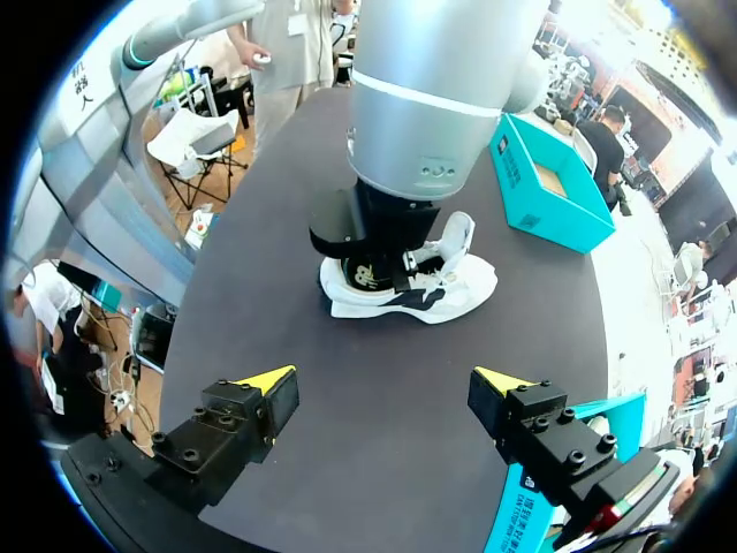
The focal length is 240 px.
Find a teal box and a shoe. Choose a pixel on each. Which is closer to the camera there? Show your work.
Teal box: at (577, 221), depth ≈ 42.5 cm
Shoe: at (441, 294), depth ≈ 34.7 cm
Compare the depths: 34.7 < 42.5
Closer to the camera: shoe
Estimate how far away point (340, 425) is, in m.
0.31
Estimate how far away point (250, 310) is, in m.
0.36
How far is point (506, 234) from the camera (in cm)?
49.8
